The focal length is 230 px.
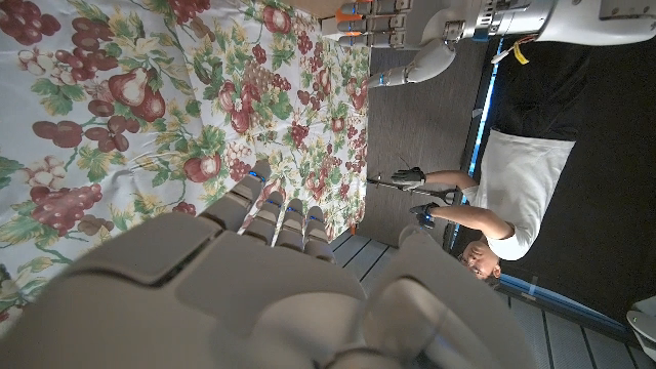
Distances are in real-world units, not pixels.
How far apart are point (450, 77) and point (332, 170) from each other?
1323 millimetres

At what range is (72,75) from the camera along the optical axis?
371 mm

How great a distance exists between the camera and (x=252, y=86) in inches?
24.28

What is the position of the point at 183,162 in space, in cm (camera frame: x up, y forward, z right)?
(5.7, 51.1, -31.4)

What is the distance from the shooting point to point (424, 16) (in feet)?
1.082

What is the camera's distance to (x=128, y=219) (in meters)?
0.476

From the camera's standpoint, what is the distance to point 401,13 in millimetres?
346

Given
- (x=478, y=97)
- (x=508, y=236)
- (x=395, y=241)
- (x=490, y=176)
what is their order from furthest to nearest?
(x=395, y=241) > (x=478, y=97) > (x=490, y=176) > (x=508, y=236)

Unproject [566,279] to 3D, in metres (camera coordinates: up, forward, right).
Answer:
(-0.576, 1.590, 1.696)

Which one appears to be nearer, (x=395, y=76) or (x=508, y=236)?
(x=395, y=76)

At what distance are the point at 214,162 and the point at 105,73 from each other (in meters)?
0.233

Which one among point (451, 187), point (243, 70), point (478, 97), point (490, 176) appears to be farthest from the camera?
point (451, 187)

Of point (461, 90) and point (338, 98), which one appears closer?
point (338, 98)

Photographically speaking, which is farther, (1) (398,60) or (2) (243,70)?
(1) (398,60)

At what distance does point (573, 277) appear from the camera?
5.144 feet

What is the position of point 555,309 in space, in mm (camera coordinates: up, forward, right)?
(-826, 1709, 1738)

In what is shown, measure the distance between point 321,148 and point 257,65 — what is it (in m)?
0.368

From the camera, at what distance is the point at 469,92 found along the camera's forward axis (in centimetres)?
165.7

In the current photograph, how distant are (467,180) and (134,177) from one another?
1658mm

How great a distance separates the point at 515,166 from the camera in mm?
1064

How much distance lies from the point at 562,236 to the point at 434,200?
807 mm

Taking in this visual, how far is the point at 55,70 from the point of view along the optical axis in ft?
1.165

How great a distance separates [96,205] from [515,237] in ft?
4.829
